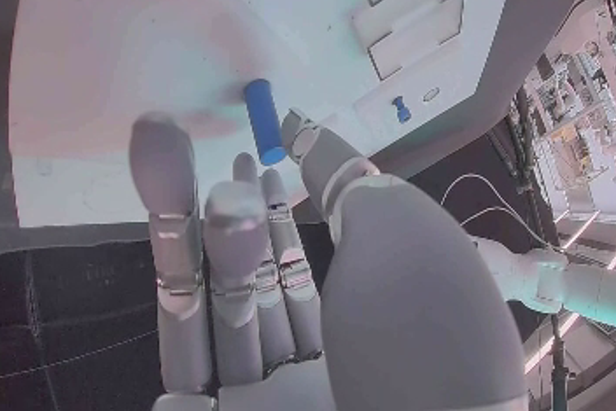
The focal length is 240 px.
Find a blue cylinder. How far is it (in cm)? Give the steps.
Pixel: (259, 95)
Opposite edges: (254, 80), (275, 163)
Apparent span = sqrt((275 - 254)^2 + (163 - 80)^2) = 86 px
True span ≈ 4.4 cm
Distance = focal length * true span / apparent span = 240 * 4.4 / 86 = 12.3 cm
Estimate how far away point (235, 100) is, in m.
0.140
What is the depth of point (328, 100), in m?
0.188
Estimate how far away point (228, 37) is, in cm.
9.9
